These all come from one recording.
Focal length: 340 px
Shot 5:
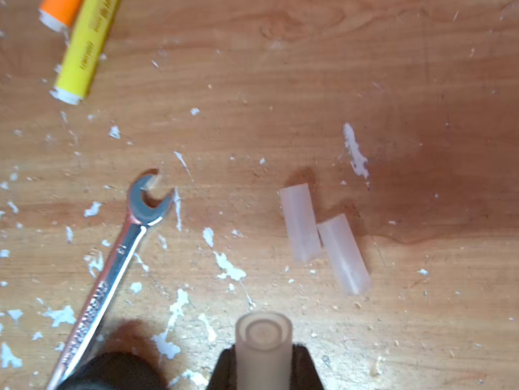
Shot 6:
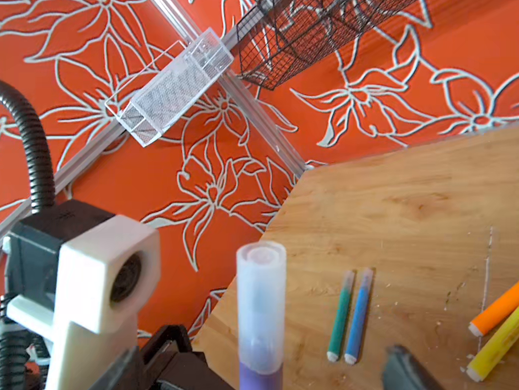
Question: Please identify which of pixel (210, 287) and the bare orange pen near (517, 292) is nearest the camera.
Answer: the bare orange pen near (517, 292)

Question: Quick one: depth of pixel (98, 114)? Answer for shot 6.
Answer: approx. 74.2cm

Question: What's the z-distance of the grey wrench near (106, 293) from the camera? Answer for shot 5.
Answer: approx. 19.5cm

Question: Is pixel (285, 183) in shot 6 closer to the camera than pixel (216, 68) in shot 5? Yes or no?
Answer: no

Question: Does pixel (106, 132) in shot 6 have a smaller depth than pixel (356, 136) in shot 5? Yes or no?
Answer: no

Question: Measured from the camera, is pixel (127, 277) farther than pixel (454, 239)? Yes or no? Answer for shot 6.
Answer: no

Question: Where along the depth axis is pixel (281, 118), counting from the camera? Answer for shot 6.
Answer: approx. 92.0cm

